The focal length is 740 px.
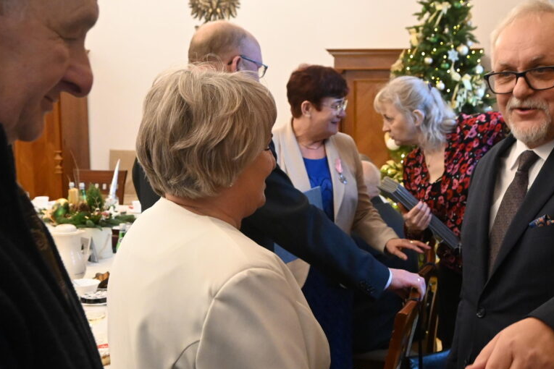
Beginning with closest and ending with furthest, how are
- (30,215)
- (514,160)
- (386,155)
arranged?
(30,215) < (514,160) < (386,155)

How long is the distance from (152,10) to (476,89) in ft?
15.4

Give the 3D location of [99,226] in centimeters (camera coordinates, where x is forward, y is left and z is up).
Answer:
(365, 86, -21)

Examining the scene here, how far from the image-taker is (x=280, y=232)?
8.82 ft

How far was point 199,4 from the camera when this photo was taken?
919 cm

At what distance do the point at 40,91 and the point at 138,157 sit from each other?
0.77 metres

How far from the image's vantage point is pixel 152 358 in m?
1.47

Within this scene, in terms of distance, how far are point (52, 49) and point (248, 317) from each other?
662 mm

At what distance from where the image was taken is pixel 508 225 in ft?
6.39

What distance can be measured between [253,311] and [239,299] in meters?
0.04

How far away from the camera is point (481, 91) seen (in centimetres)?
638

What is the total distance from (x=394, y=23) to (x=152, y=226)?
700cm

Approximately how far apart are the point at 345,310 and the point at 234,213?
159cm

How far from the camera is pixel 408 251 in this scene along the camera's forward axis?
141 inches

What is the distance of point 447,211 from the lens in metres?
3.65

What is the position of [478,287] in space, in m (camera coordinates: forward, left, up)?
(2.00, -0.56, -0.29)

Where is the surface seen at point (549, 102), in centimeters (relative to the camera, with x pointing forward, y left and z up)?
(193, -73, 22)

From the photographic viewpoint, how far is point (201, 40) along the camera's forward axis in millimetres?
3031

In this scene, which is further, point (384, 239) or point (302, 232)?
point (384, 239)

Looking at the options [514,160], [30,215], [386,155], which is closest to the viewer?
[30,215]

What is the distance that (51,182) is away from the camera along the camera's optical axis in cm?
942

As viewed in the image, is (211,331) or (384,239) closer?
(211,331)

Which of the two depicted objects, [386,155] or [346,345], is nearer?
[346,345]
